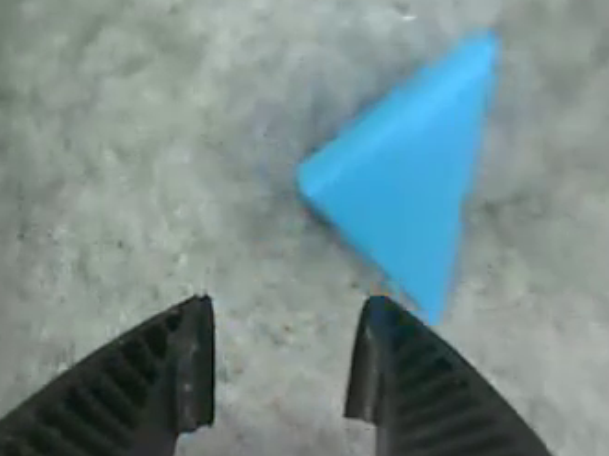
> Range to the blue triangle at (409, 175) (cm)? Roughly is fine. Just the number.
13
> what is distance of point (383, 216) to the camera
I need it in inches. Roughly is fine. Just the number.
5
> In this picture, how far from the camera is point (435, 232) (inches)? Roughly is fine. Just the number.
5
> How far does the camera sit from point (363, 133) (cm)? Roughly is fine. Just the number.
13
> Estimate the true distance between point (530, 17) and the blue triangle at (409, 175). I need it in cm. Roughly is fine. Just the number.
3
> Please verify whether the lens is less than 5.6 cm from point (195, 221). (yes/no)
no
